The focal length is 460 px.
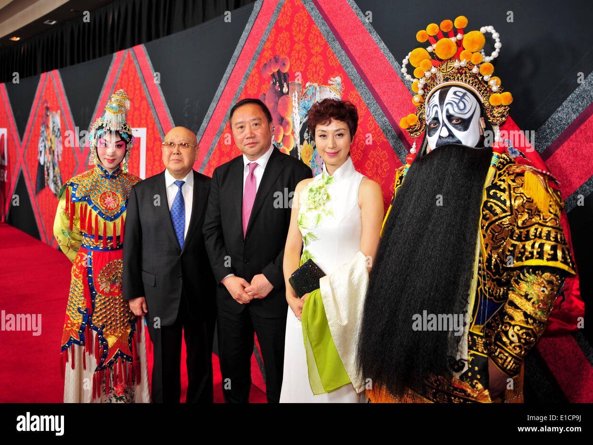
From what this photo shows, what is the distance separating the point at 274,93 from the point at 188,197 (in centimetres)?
111

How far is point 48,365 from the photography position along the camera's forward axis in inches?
134

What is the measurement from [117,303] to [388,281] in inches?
63.9

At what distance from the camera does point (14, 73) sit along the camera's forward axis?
29.6ft

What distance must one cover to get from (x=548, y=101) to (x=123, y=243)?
226cm

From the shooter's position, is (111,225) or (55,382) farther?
(55,382)

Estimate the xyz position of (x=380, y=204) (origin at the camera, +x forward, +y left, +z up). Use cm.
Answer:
(209, -38, 8)

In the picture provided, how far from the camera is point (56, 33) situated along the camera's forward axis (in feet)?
25.8

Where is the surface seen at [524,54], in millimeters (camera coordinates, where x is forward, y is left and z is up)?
(2049, -1020, 752)

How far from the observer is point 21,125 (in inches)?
321

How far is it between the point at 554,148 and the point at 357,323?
45.6 inches

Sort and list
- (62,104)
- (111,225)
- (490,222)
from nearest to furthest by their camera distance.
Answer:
(490,222) → (111,225) → (62,104)

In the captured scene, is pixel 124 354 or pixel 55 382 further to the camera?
pixel 55 382

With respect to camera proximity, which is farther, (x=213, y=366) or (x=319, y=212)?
(x=213, y=366)

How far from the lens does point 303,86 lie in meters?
3.04

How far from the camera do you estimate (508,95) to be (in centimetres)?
172

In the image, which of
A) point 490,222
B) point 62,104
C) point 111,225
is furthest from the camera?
point 62,104

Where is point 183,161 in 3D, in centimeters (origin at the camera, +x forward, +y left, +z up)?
(259, 64, 34)

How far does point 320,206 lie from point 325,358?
2.25 feet

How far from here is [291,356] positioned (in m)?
2.21

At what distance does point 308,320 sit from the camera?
2019 millimetres

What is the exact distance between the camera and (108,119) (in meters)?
2.61

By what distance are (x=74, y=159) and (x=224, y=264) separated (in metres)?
5.10
